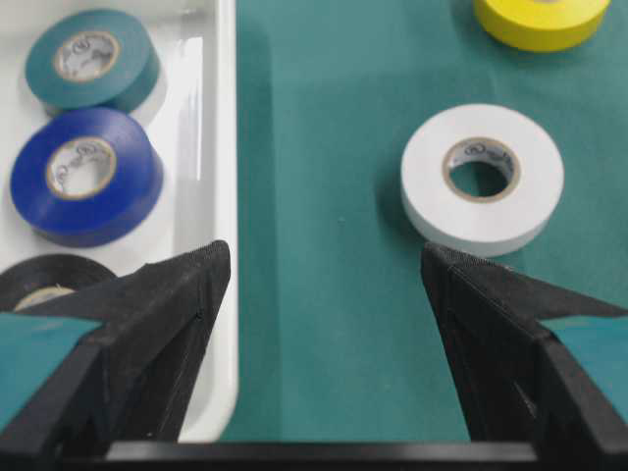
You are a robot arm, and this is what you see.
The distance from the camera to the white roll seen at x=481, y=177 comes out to 318 mm.
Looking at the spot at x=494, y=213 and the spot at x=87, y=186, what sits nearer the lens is the spot at x=494, y=213.
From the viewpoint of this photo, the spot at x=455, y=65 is 350 mm away.
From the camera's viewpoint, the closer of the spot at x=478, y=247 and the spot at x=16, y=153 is the spot at x=478, y=247.
